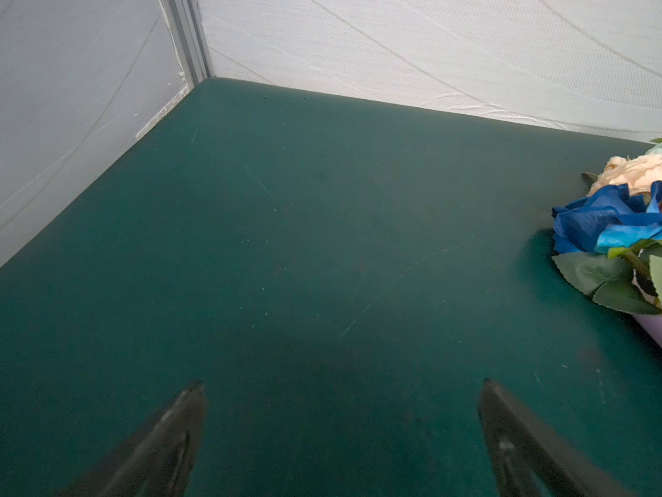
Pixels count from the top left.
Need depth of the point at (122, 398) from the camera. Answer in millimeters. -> 161 mm
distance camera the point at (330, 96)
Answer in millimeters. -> 386 mm
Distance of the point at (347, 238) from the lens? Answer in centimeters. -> 23.4 cm
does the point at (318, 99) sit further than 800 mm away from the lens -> No
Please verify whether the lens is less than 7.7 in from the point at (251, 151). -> No
